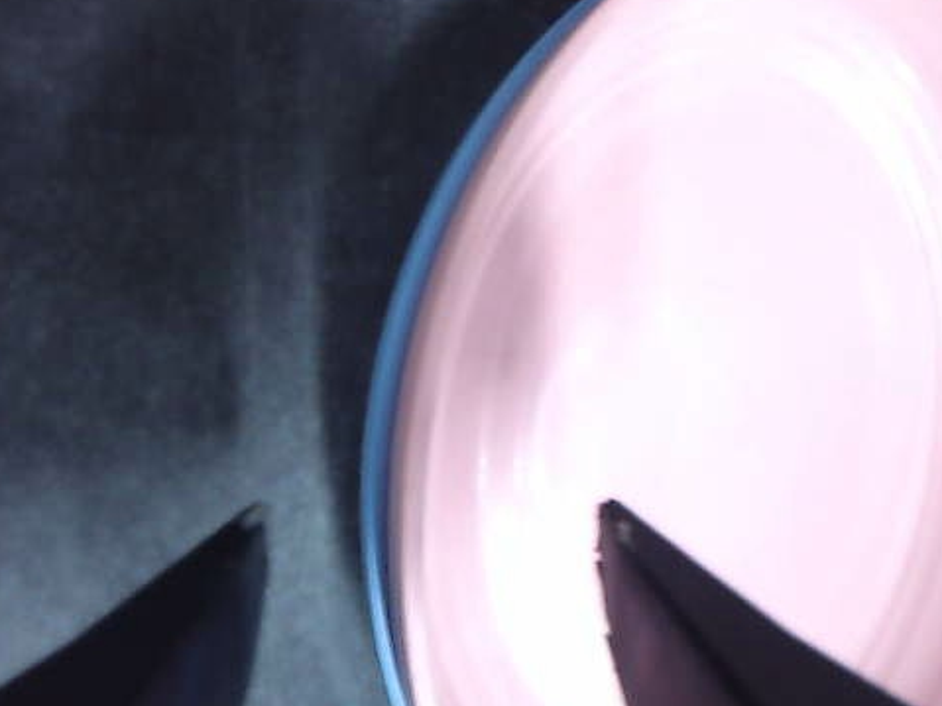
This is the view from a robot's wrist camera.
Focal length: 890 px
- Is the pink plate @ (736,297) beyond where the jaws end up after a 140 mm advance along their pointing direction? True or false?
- False.
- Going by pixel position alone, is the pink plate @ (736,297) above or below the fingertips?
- In the image, the pink plate @ (736,297) is above the fingertips.
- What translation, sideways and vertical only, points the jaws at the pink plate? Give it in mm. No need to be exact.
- Slide 64 mm right and 8 mm up.
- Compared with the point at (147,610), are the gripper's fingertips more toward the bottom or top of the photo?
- The gripper's fingertips are nearer the top of the photo than the point at (147,610).
